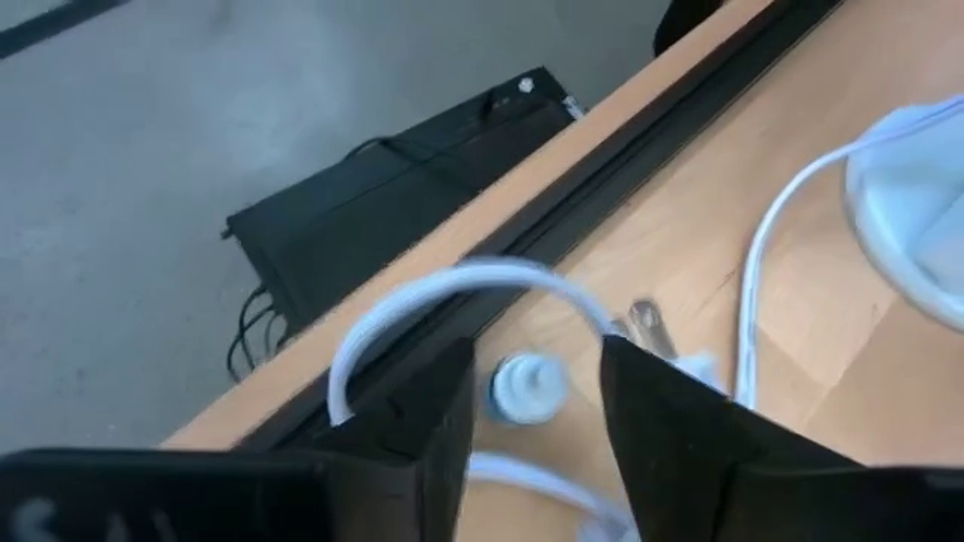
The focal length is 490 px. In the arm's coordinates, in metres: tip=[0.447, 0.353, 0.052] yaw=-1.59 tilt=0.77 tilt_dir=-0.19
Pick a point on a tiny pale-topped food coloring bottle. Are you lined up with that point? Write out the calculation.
Tiny pale-topped food coloring bottle: pixel (527, 387)
Spot straight below the gripper: (496, 396)
Gap right in the image ≈ 0.010 m
Gap up in the image ≈ 0.003 m
Image right, in the arm's axes = (cos(yaw), sin(yaw)) = (cos(-1.59), sin(-1.59)) = (-0.019, -1.000)
Image up, in the arm's axes = (-sin(yaw), cos(yaw)) = (1.000, -0.019)
Move = gap right * image right + gap up * image up = 0.010 * (-0.019, -1.000) + 0.003 * (1.000, -0.019) = (0.003, -0.010) m
Target = tip + move = (0.447, 0.353) + (0.003, -0.010) = (0.450, 0.343) m
Length of the move = sqrt(0.003^2 + (-0.010)^2) = 0.010 m
Lined up (within 0.02 m)? 0.010 < 0.02, so yes
